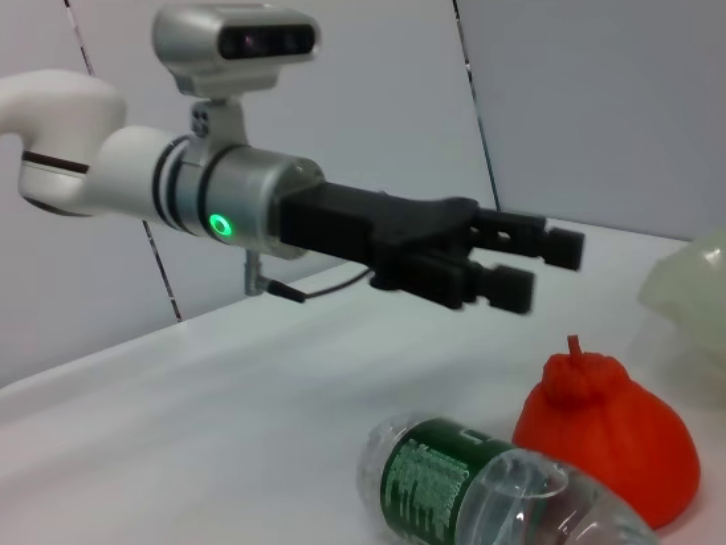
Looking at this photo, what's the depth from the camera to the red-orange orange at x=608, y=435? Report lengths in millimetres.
354mm

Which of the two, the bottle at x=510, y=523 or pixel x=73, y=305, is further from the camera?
pixel x=73, y=305

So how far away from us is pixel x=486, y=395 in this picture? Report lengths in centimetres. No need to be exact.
52cm

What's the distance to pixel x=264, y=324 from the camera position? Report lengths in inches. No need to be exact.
31in

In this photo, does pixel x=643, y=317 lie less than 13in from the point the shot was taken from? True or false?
false

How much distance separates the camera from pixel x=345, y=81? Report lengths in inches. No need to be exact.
35in

